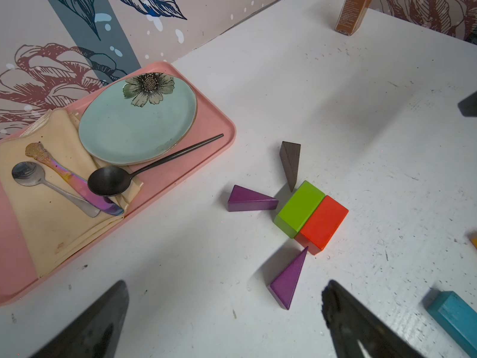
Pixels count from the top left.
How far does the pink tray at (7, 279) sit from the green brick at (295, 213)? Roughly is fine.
About 14 in
